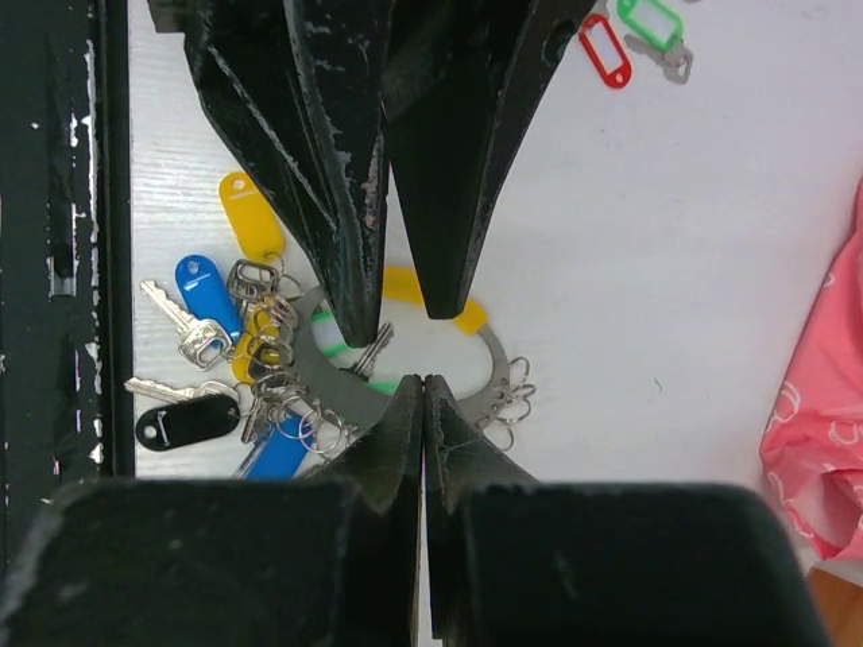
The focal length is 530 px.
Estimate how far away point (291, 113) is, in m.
0.117
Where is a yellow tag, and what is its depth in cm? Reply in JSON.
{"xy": [252, 219], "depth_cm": 26.8}
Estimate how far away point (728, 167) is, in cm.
35.8
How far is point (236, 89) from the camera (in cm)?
12.5
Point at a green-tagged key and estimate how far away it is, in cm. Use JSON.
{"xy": [649, 19], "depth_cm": 33.7}
